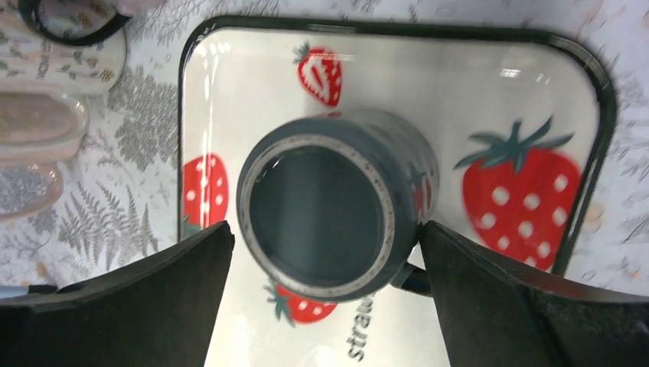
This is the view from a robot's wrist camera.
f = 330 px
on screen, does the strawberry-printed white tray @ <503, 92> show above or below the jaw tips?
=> above
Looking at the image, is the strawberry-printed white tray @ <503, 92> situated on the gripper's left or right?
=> right
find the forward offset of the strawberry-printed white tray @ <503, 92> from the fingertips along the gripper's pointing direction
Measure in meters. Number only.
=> 0.072
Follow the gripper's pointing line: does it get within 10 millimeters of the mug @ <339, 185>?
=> no
